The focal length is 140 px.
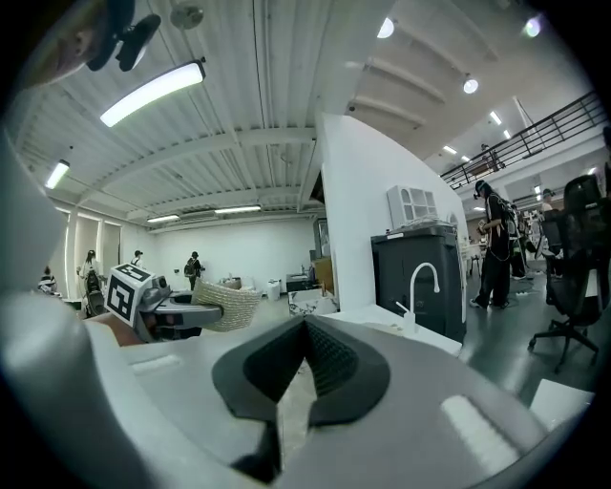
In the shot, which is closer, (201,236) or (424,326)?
(424,326)

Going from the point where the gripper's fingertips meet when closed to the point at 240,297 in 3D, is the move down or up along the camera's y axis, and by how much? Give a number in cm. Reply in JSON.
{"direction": "down", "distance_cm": 4.0}

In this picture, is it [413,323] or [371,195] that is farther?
[371,195]

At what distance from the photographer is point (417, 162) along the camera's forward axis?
2364mm

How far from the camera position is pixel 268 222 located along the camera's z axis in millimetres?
4192

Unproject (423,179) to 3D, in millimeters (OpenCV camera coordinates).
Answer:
(2330, -1294, 2279)

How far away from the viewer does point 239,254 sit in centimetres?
400.4

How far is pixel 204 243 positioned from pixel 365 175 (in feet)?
14.899

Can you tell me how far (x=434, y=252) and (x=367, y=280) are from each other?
1.705 ft

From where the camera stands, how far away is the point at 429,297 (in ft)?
2.203

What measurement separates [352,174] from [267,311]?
3.214 m

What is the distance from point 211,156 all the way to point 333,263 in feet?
7.930

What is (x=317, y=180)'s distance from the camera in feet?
8.791

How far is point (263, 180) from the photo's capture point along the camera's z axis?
8.926 feet

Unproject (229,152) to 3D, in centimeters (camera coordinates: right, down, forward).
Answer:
(-113.9, -135.1, 177.4)

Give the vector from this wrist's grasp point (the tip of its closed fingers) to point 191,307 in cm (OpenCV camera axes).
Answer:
(-16.7, 4.2, 6.7)

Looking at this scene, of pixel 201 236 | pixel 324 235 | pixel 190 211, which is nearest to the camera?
pixel 324 235

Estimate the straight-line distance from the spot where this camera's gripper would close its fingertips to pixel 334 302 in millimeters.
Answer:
1288

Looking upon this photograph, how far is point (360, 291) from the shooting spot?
1.033 metres

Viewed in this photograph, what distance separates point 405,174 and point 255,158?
2.645 meters

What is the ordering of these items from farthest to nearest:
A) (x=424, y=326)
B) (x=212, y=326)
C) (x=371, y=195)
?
(x=371, y=195) → (x=424, y=326) → (x=212, y=326)

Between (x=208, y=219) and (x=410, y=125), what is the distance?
7514 millimetres

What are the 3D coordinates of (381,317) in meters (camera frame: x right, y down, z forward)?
(0.459, 0.454, 0.774)

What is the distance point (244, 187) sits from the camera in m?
2.868

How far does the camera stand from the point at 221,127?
131.1cm

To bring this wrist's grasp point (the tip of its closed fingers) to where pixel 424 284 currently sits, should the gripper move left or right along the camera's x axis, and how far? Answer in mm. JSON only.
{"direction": "right", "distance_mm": 708}

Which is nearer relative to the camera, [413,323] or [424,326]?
[413,323]
